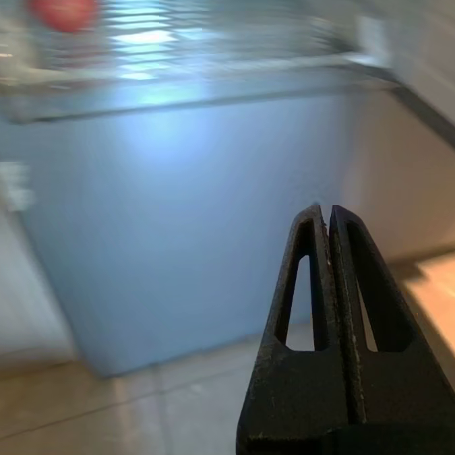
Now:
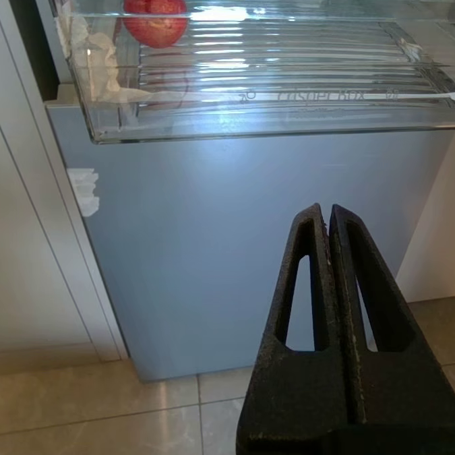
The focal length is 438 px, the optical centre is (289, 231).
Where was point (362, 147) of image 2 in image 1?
[284, 119]
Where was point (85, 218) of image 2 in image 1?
[19, 213]
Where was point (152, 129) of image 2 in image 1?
[72, 106]
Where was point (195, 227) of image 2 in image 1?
[131, 212]
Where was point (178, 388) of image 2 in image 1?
[135, 381]
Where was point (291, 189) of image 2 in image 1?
[222, 165]
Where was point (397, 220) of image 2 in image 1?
[326, 187]
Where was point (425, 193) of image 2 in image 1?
[349, 158]
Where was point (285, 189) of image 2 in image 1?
[216, 165]
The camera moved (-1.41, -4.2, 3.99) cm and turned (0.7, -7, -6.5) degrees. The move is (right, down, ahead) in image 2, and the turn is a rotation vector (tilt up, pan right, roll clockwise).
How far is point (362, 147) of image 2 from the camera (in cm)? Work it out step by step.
Same point in image 1: (284, 119)
Lens distortion: small
With the camera's turn undone = (284, 119) rotated by (-0.7, 7, 6.5) degrees = (350, 127)
Parallax in y = 127 − 147 = -20 px
Pixels from centre = 127 − 231 = -104 px
Depth = (focal length × move down − pixels from centre × move ahead) ÷ parallax = (438 × (-4.2) − (-104) × 3.99) ÷ (-20) = (-1839.6 − (-414.96)) ÷ (-20) = -1424.64 ÷ (-20) = 71.2 cm
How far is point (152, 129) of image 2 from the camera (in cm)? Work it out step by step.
Same point in image 1: (72, 106)
Lens distortion: small
With the camera's turn undone = (72, 106) rotated by (-0.7, 7, 6.5) degrees = (150, 98)
Parallax in y = 98 − 129 = -31 px
Pixels from centre = 98 − 231 = -133 px
Depth = (focal length × move down − pixels from centre × move ahead) ÷ parallax = (438 × (-4.2) − (-133) × 3.99) ÷ (-31) = (-1839.6 − (-530.67)) ÷ (-31) = -1308.93 ÷ (-31) = 42.2 cm
